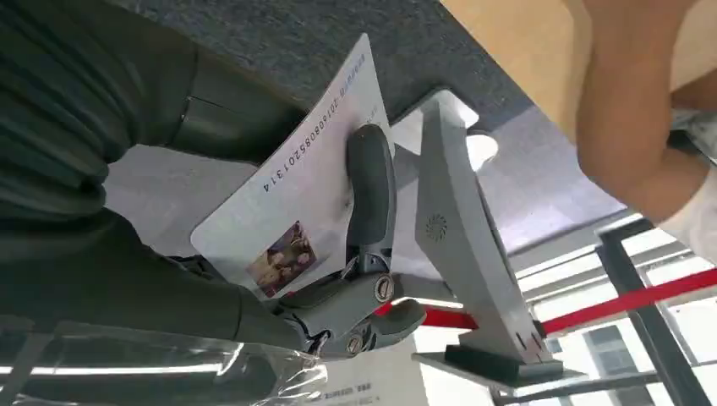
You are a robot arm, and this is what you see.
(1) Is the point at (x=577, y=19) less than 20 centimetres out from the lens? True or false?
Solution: False.
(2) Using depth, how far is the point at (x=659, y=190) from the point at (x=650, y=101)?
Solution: 18.0 centimetres.
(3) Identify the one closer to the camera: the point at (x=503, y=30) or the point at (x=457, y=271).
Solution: The point at (x=503, y=30).
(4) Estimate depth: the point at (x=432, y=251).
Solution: 113.8 centimetres.
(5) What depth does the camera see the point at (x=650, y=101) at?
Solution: 39.1 centimetres.
